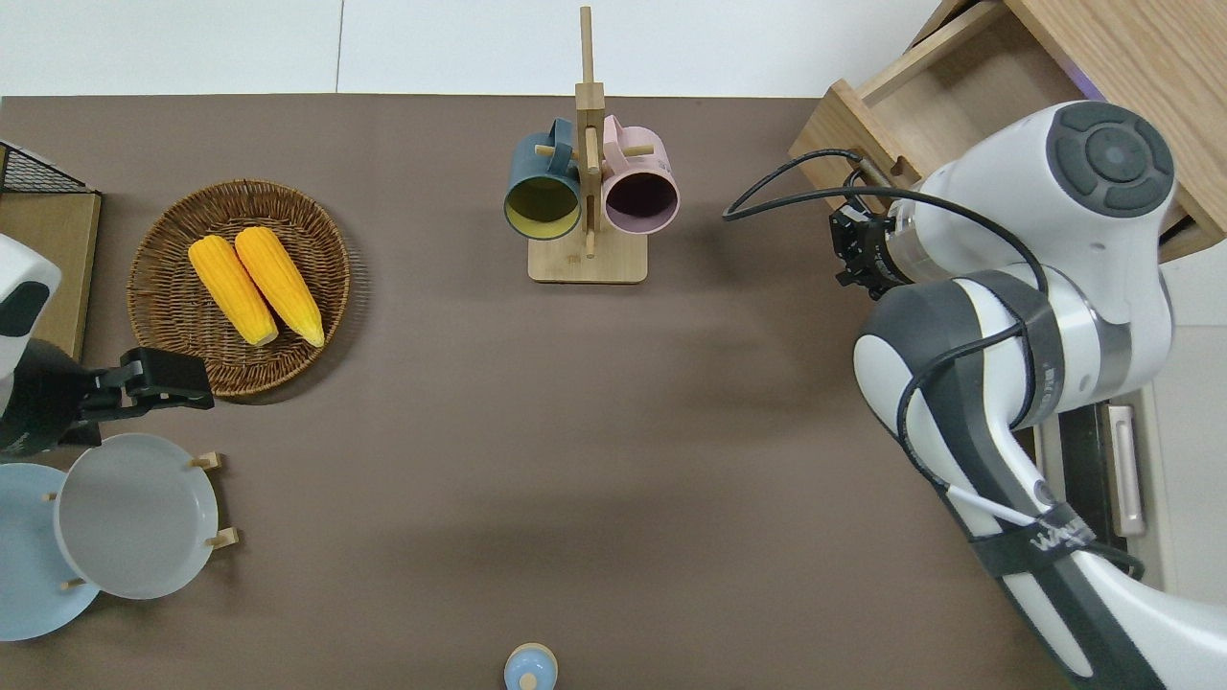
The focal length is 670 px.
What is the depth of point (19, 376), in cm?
36.7
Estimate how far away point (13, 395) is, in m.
0.365
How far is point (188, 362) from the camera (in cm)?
46.6
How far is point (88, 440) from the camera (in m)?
0.508
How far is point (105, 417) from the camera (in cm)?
43.7
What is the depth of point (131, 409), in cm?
45.0
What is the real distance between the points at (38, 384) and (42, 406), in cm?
1.3
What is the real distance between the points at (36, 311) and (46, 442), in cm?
9.1
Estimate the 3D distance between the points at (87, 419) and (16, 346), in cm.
9.6
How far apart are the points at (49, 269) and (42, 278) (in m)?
0.006
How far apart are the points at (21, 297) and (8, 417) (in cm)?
7.1
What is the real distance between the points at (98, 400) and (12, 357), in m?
0.081
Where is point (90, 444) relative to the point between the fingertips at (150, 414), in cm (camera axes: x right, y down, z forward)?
-3.6, 2.1, -1.3
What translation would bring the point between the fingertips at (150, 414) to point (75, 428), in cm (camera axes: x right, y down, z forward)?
-4.1, 0.8, -2.2
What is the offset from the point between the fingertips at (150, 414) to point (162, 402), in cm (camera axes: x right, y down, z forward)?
4.6, -1.4, -5.4
